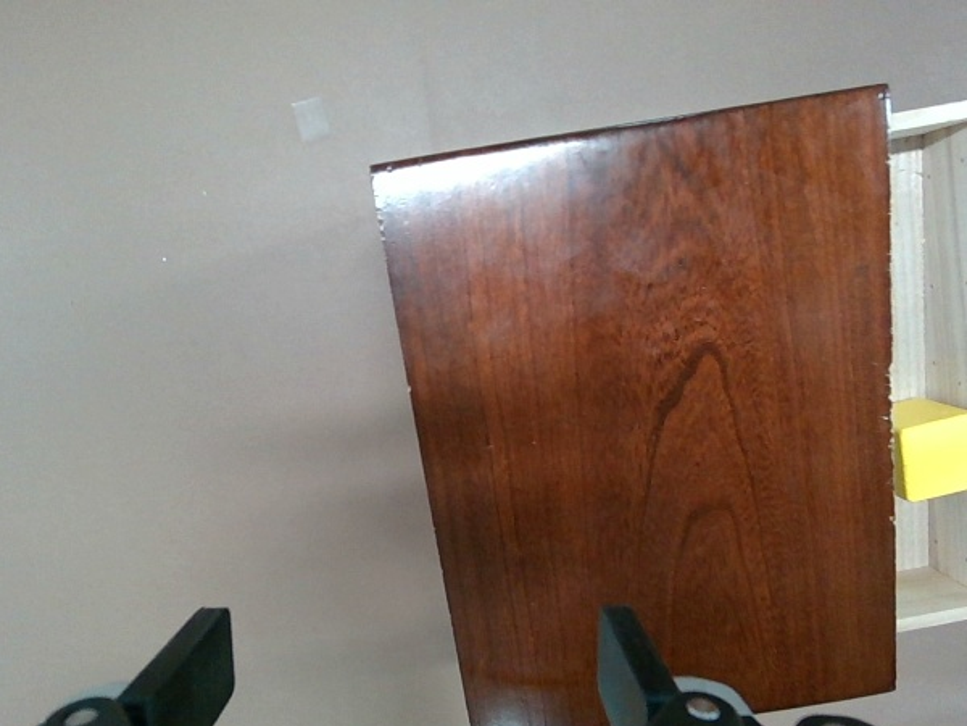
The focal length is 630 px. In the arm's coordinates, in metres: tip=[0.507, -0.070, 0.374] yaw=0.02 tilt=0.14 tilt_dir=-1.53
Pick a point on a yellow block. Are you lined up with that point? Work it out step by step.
Yellow block: at (929, 428)
Spot straight below the gripper: (435, 436)
Offset right in the image ≈ 0.305 m
Offset up in the image ≈ -0.015 m
Image right, in the arm's axes = (cos(yaw), sin(yaw)) = (cos(0.02), sin(0.02)) = (1.000, 0.020)
Image up, in the arm's axes = (-sin(yaw), cos(yaw)) = (-0.020, 1.000)
Move = offset right · image right + offset up · image up = 0.305 · (1.000, 0.020) + (-0.015) · (-0.020, 1.000) = (0.305, -0.009) m
New position = tip + move = (0.507, -0.070) + (0.305, -0.009) = (0.812, -0.079) m
Distance to move = √(0.305² + (-0.009)²) = 0.305 m
Lined up (within 0.02 m)? 0.305 ≥ 0.02, so no
